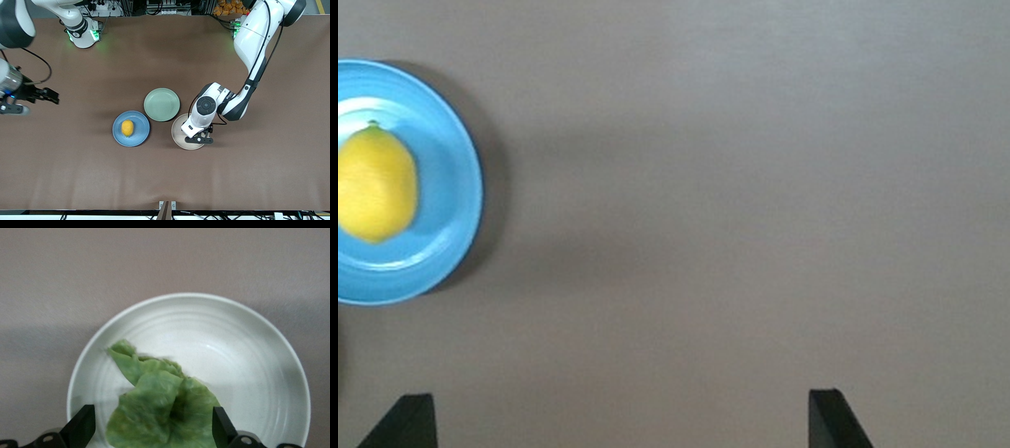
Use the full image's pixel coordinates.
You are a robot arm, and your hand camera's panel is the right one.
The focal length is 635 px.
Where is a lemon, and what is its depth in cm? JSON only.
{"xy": [373, 185], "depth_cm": 45.9}
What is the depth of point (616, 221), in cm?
51.5
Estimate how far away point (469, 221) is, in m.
0.503
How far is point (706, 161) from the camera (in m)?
0.504
